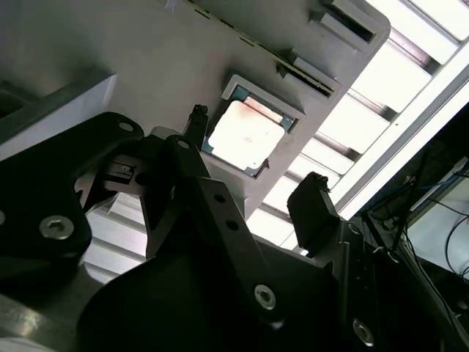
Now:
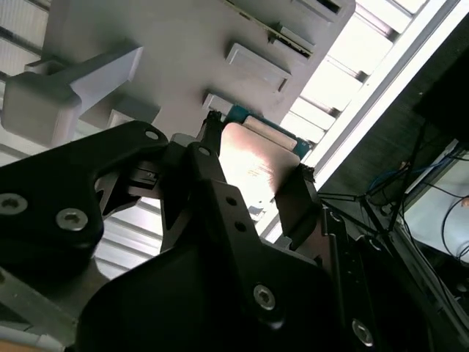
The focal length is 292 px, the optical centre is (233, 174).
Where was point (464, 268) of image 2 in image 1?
[466, 285]
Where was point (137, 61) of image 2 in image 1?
[111, 90]
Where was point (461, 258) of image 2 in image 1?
[464, 276]
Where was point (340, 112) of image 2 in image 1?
[360, 155]
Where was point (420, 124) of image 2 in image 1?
hidden
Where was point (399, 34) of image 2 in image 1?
[441, 66]
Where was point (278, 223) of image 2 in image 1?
hidden
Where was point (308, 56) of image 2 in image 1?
[328, 94]
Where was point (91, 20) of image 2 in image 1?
[51, 39]
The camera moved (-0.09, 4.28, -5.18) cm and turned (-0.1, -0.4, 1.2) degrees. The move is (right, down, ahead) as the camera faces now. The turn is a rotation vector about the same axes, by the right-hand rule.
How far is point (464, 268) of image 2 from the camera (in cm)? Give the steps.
Match in image 1: (466, 285)
Lens distortion: small
With the camera's turn undone = (466, 285) rotated by (0.1, 0.4, -1.2) degrees = (471, 280)
Parallax in y = 280 - 268 = 12 px
Pixels from centre = 280 - 174 = 106 px
Depth = (focal length · move down - pixels from centre · move ahead) / parallax = (292 · 4.28 - 106 · (-5.18)) / 12 = (1249.76 - (-549.08)) / 12 = 1798.84 / 12 = 149.9 cm
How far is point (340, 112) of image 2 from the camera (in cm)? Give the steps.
Match in image 1: (360, 155)
Lens distortion: small
With the camera's turn undone = (360, 155) rotated by (0.1, 0.4, -1.2) degrees = (362, 152)
Parallax in y = 152 - 112 = 40 px
Pixels from centre = 152 - 174 = -22 px
Depth = (focal length · move down - pixels from centre · move ahead) / parallax = (292 · 4.28 - (-22) · (-5.18)) / 40 = (1249.76 - 113.96) / 40 = 1135.8 / 40 = 28.4 cm
